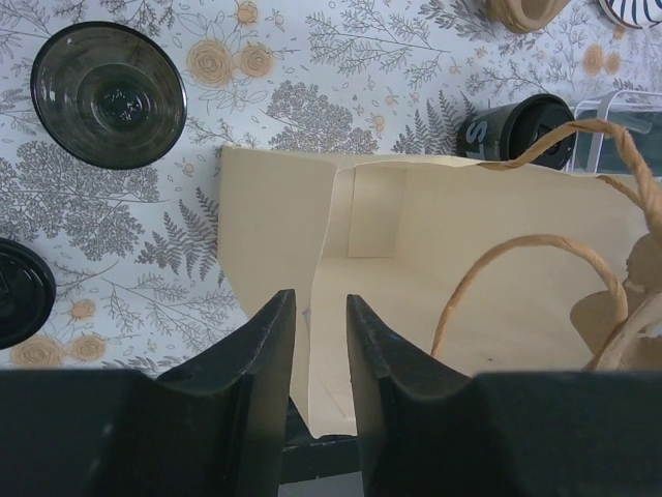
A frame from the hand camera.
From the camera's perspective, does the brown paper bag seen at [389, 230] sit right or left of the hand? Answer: right
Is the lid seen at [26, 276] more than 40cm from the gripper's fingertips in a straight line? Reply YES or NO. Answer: NO
